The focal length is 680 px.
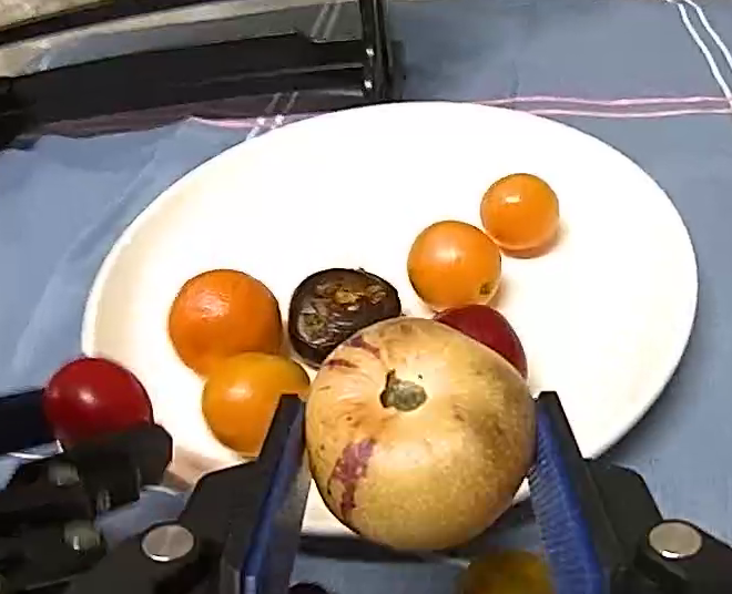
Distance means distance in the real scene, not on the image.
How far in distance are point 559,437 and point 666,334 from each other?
0.147 meters

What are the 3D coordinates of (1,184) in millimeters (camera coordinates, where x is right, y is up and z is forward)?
(-276, 79, 457)

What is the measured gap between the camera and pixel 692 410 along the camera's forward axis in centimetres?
22.6

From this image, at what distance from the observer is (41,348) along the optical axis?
0.312m

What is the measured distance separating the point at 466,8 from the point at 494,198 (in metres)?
0.305

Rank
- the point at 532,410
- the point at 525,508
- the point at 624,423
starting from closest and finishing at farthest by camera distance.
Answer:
the point at 532,410 < the point at 624,423 < the point at 525,508

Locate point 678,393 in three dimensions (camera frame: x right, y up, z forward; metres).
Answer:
(0.115, -0.038, 0.233)

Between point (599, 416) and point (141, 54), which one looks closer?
point (599, 416)

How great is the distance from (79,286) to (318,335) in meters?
0.158

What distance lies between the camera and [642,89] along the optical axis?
38.0 centimetres

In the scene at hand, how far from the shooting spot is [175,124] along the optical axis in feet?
1.555

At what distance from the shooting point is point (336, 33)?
534 mm

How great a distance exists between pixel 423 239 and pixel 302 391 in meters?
0.085

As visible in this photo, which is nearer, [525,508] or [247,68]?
[525,508]

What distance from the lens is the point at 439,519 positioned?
3.96 inches

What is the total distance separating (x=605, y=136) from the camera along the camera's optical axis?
0.353 m

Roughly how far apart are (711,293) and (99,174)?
377 millimetres

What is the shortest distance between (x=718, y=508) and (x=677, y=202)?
16.3 centimetres

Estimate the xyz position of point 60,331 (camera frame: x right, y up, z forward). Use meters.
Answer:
(-0.153, -0.019, 0.317)

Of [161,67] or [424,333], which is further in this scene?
[161,67]

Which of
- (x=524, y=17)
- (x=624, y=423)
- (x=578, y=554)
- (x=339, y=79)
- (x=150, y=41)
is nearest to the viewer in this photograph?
(x=578, y=554)

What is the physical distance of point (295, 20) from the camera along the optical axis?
0.580m

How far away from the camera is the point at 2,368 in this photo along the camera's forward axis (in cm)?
30.8
